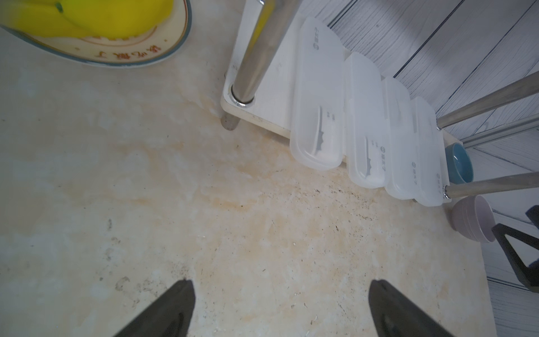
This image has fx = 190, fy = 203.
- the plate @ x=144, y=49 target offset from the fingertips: Left 15.7cm, up 11.5cm and forward 20.5cm.
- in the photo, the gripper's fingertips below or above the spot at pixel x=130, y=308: Above.
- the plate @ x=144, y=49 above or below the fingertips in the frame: Above.
